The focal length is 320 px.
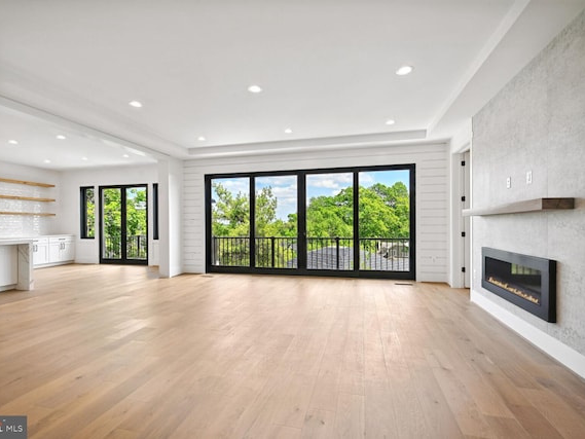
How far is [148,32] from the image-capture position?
8.69 feet

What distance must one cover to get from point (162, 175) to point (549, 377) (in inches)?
276

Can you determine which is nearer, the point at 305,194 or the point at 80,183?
the point at 305,194

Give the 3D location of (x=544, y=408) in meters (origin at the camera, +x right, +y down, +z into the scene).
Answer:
(1.56, 1.17, 2.01)

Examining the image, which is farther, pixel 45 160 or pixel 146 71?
pixel 45 160

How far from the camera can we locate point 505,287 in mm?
3622

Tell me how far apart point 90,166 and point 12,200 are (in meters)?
2.06

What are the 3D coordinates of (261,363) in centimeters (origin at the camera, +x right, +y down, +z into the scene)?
(-26, 118, 260)

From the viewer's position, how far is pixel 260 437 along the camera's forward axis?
1690mm

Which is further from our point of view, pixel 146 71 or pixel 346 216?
pixel 346 216

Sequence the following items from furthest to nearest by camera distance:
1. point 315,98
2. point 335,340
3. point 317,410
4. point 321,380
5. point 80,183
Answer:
point 80,183 > point 315,98 > point 335,340 > point 321,380 > point 317,410

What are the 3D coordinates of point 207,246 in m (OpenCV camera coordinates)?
(-2.02, 0.63, 7.44)

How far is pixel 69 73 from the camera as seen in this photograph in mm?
3322

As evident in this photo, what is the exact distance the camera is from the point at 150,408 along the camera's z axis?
6.37ft

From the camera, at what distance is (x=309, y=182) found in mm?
6855

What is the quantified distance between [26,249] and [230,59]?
5.10 m

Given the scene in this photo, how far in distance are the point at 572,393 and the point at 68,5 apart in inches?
177

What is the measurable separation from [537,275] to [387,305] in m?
1.86

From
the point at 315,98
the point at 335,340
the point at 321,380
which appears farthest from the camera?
the point at 315,98

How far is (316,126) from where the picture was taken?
5.37m

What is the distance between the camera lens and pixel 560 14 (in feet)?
7.92

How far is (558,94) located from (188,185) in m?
6.69

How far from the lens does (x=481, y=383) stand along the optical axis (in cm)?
230
